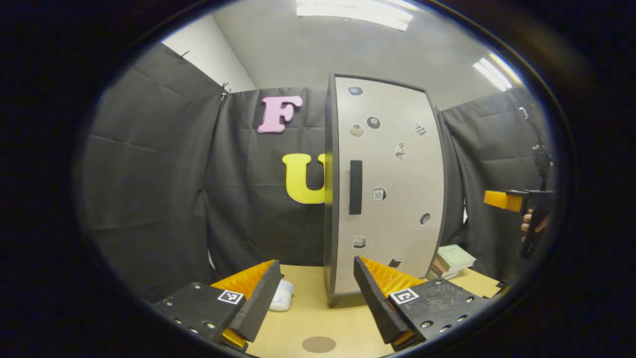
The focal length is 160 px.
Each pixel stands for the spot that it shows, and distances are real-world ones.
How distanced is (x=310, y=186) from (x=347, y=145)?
0.476 metres

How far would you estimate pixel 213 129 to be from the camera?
2.654 ft

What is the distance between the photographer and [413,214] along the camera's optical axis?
1.321ft

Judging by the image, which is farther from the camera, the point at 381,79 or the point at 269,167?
the point at 269,167

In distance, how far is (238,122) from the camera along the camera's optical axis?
0.826 metres

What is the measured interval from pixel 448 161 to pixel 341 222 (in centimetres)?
99.9

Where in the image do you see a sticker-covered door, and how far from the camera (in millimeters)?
[385, 189], 399 millimeters

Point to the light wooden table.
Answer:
(308, 318)

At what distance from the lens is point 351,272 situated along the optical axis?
0.395 metres

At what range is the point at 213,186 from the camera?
80.5 centimetres

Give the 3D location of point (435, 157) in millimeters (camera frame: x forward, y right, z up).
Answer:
(409, 388, 91)

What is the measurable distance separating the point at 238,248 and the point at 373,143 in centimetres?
96.0

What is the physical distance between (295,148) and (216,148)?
49.5 centimetres

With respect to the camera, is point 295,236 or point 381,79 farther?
point 295,236

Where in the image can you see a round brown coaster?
[318, 344]

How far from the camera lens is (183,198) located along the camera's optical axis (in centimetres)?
62.1

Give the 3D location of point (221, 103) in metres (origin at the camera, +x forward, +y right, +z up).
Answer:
(0.795, -0.635, 0.595)

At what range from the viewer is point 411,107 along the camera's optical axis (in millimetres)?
408

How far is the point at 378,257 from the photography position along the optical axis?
39.8 centimetres
